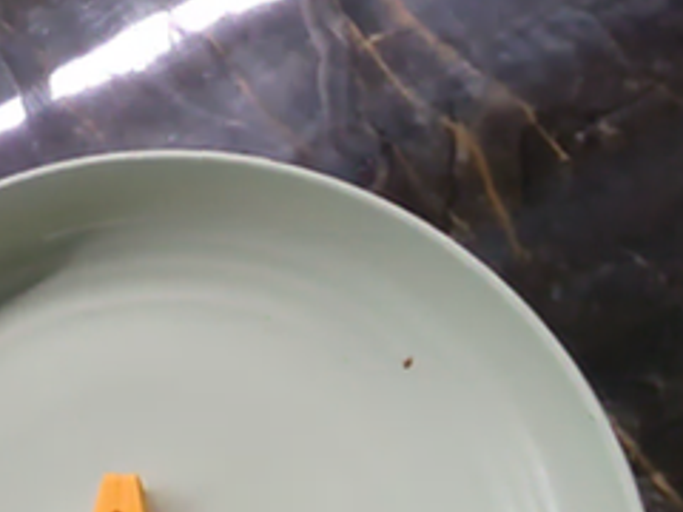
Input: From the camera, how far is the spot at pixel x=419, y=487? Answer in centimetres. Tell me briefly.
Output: That's 28.2 centimetres.
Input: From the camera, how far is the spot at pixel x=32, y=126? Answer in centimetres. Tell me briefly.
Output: It's 33.0 centimetres away.
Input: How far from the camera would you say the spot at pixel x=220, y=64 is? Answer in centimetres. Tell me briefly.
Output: Maybe 33.8 centimetres.
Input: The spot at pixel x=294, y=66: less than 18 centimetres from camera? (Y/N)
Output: N.
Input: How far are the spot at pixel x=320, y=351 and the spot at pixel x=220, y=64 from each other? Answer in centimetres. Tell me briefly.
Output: I'd say 8.8 centimetres.
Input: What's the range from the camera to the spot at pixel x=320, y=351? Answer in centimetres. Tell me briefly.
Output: About 29.5 centimetres from the camera.
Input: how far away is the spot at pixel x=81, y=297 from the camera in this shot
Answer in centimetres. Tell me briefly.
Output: About 29.9 centimetres from the camera.
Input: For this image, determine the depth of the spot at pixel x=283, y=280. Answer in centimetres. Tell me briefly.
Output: Roughly 29.8 centimetres from the viewpoint.
